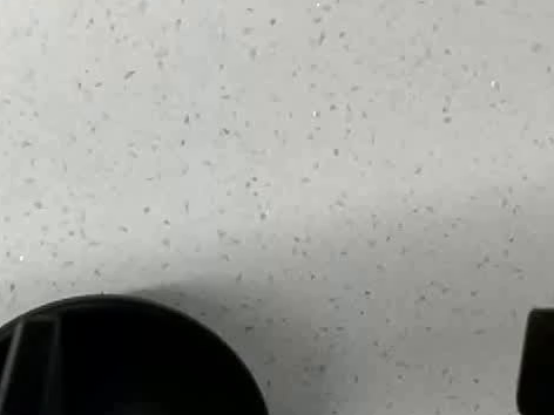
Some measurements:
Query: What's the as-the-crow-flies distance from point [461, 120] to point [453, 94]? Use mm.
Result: About 11 millimeters.
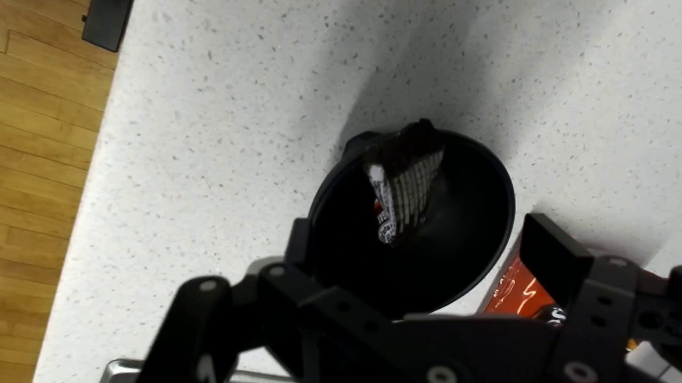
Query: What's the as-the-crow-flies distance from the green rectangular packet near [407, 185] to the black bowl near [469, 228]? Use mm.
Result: About 82 millimeters.
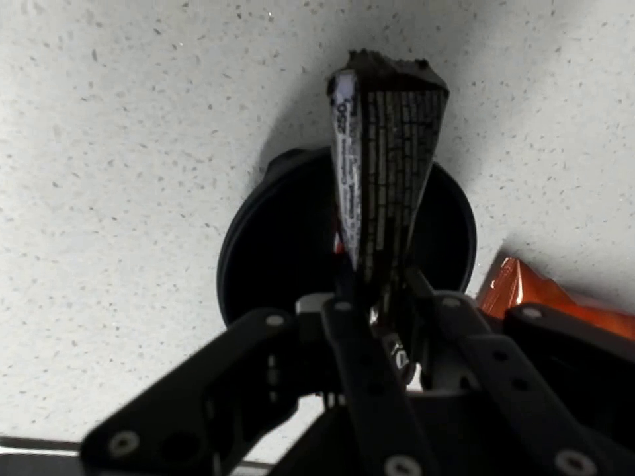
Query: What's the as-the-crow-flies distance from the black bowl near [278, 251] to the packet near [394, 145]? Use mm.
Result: About 91 millimeters.
